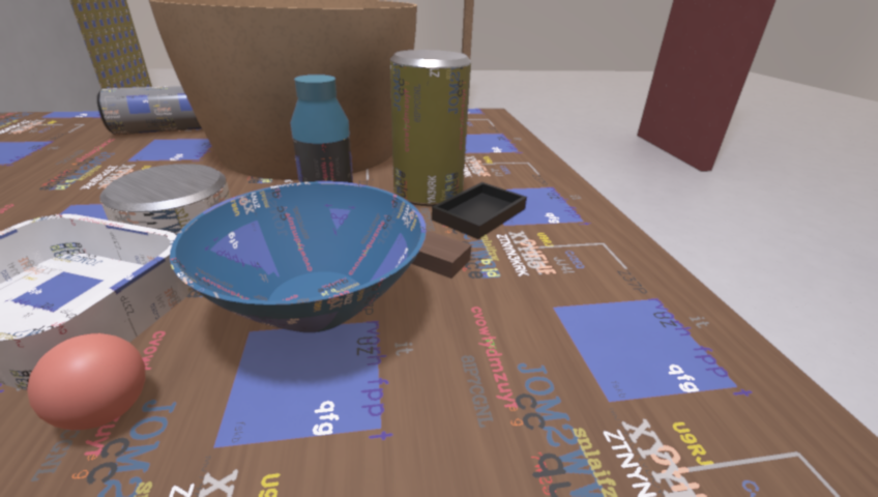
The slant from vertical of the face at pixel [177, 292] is 0 deg.
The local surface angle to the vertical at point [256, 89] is 9 deg.
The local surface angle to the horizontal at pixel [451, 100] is 90 deg.
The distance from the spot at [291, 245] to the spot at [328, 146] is 96 millimeters.
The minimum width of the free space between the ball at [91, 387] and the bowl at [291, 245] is 35 millimeters.
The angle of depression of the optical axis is 31 deg.
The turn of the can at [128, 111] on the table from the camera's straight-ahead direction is 67 deg.
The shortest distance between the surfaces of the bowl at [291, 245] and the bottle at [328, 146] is 56 millimeters.
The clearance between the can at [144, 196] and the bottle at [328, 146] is 56 millimeters.
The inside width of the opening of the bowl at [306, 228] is 126 millimeters.
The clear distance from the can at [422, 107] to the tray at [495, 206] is 5 millimeters.
